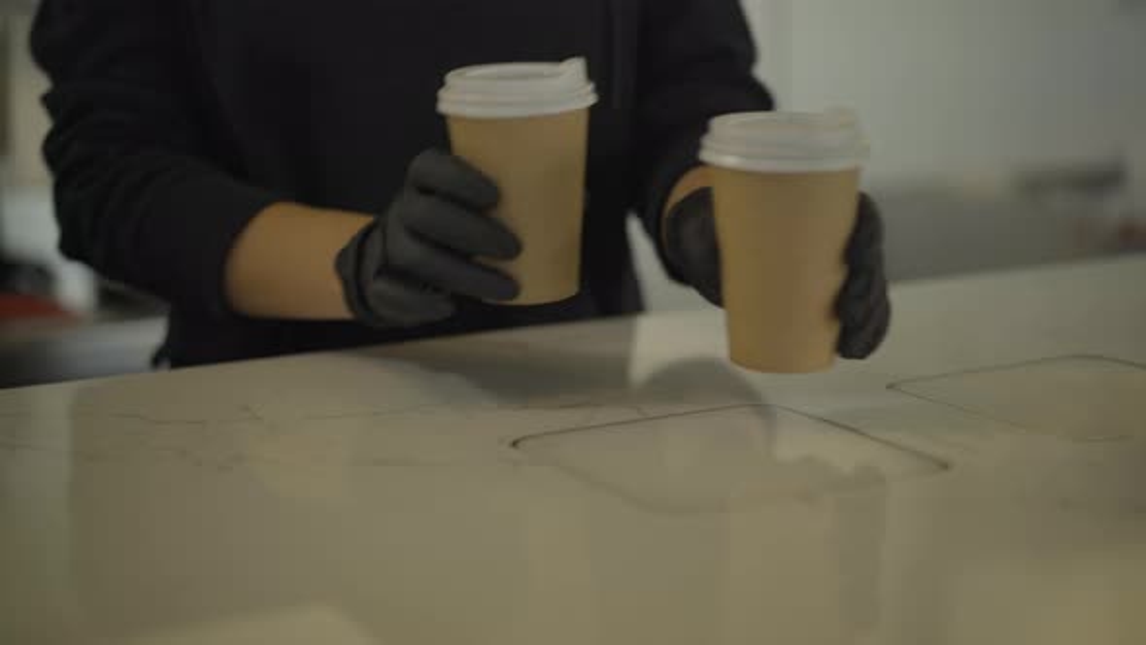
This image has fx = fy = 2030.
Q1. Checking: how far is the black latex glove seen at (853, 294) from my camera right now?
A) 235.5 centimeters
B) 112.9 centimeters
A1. B) 112.9 centimeters

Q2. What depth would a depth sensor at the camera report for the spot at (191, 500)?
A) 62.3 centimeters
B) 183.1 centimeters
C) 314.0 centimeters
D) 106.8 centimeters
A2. D) 106.8 centimeters

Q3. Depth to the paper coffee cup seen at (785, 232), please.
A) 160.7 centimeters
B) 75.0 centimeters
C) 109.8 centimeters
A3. C) 109.8 centimeters

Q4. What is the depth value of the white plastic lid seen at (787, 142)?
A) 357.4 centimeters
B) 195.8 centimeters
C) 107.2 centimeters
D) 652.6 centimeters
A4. C) 107.2 centimeters

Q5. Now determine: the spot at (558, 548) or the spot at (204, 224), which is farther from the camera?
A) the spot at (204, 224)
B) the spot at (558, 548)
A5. A) the spot at (204, 224)

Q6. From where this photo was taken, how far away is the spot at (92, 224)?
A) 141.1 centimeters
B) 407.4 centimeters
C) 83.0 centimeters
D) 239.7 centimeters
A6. A) 141.1 centimeters

